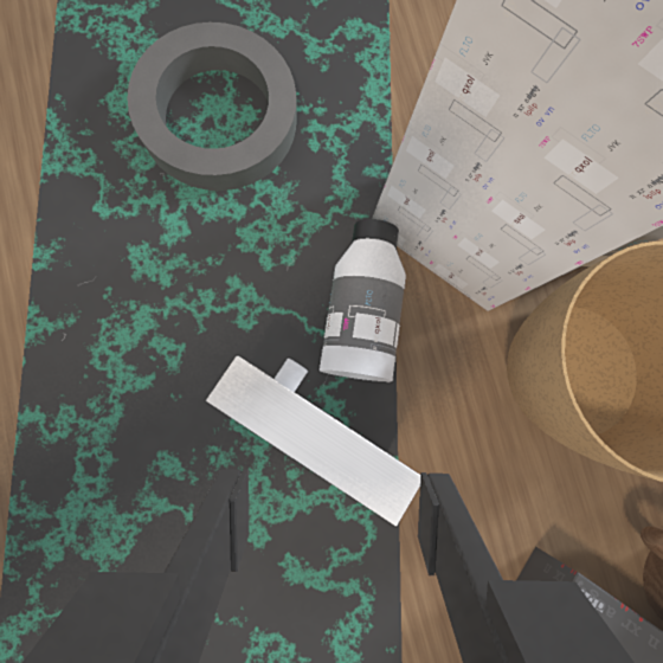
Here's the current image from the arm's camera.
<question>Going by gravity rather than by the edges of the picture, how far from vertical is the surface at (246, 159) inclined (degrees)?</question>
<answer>89</answer>
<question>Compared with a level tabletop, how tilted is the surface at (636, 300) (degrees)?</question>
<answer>78</answer>
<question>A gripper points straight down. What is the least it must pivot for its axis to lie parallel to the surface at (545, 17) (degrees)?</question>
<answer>0</answer>
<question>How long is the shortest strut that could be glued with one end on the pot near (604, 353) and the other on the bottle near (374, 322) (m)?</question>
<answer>0.075</answer>
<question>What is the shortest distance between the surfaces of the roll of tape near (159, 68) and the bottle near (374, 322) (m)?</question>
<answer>0.074</answer>
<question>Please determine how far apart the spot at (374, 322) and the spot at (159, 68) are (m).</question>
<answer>0.229</answer>
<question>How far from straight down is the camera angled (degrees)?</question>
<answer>9</answer>
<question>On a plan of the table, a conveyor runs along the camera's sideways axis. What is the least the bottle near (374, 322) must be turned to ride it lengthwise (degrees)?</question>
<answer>81</answer>
